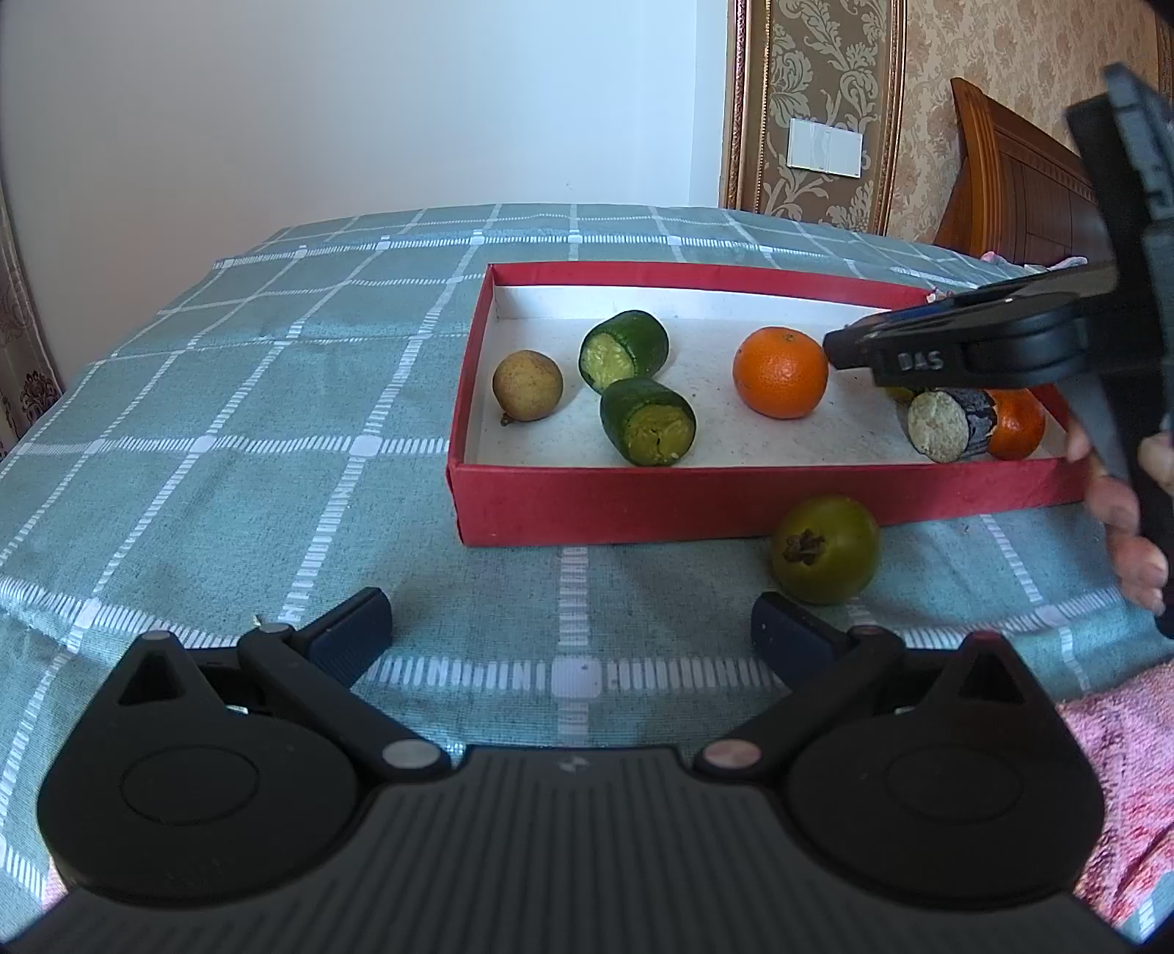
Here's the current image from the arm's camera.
Question: Does the small brown fruit near <527, 386> come in narrower than 13 millimetres? (Y/N)
Answer: N.

Question: The red box near <734, 496> doesn't move. Which way, right or left, does the small brown fruit near <527, 386> need to travel in the image to reach it?
Answer: Right.

Question: Horizontally in the photo, is the path from the green round fruit near <826, 549> to the small brown fruit near <527, 386> to the right or to the left?
Answer: Left.

Question: Image question: is the small brown fruit near <527, 386> up or down from the green round fruit near <826, 549>?
Answer: Up.

Question: Which way does the small brown fruit near <527, 386> need to move relative to the camera to reach the green round fruit near <826, 549>, farther or closer?
Answer: Closer.

